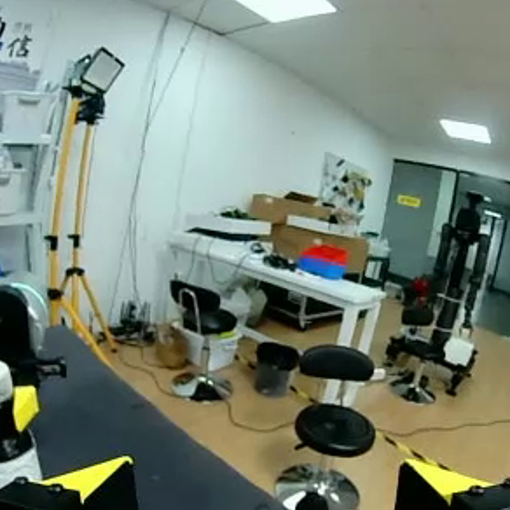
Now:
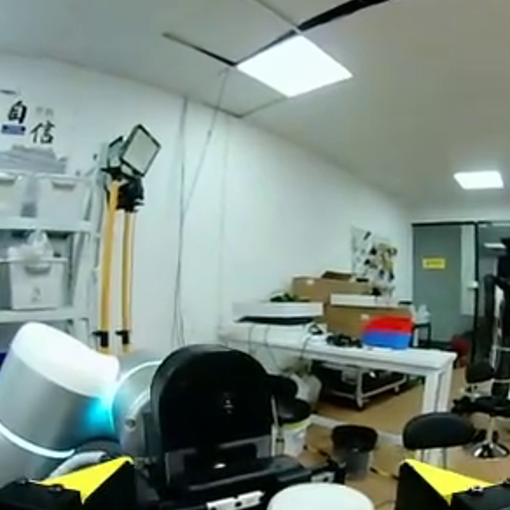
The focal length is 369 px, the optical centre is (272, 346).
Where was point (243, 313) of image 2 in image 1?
[194, 224]
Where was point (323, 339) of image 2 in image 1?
[260, 258]
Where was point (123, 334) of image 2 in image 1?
[74, 238]
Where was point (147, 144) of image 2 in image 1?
[110, 64]
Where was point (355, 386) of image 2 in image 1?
[299, 307]
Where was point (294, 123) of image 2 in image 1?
[276, 46]
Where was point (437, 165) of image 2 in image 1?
[423, 108]
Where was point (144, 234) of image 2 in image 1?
[106, 143]
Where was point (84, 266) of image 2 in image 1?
[43, 175]
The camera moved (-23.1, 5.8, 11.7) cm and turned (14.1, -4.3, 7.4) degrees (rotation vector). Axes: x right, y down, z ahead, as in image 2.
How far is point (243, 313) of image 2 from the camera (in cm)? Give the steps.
Match in image 1: (194, 224)
Lens distortion: too large to triangulate
Depth ≈ 246.7 cm
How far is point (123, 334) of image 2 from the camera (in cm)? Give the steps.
Match in image 1: (74, 238)
Lens distortion: too large to triangulate
Depth ≈ 183.9 cm
